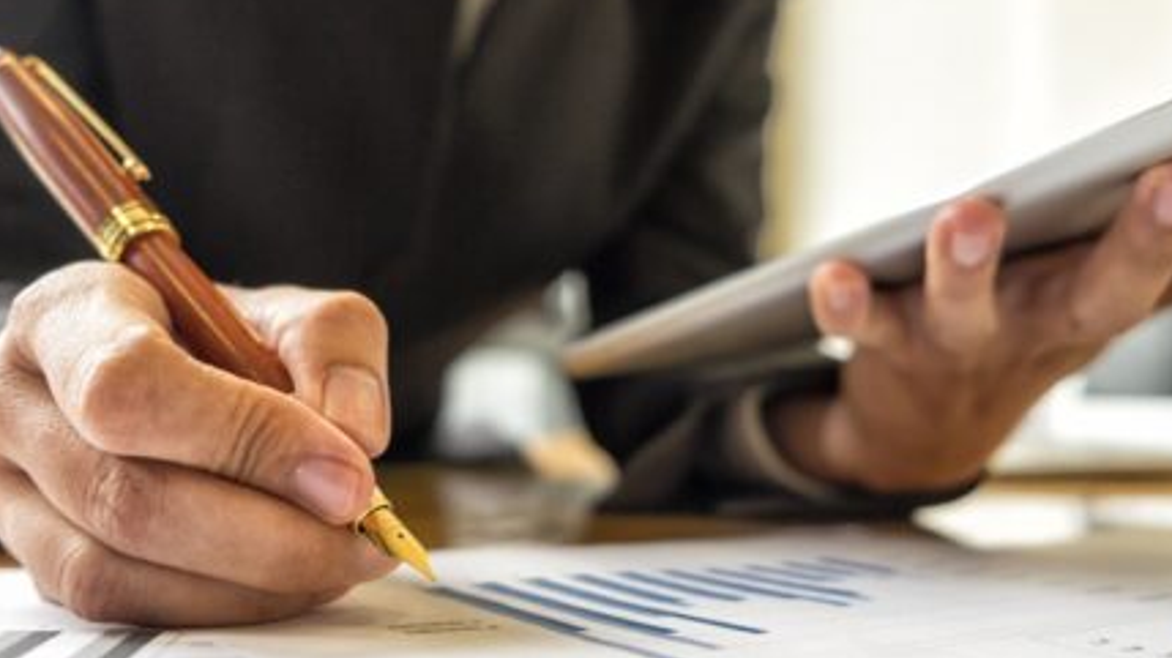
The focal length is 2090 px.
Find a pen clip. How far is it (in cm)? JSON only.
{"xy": [91, 118], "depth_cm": 42.2}
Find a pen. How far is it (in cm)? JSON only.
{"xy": [143, 238], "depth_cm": 39.1}
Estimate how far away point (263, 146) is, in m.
0.614
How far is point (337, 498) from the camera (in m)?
0.353
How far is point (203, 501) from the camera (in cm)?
35.8
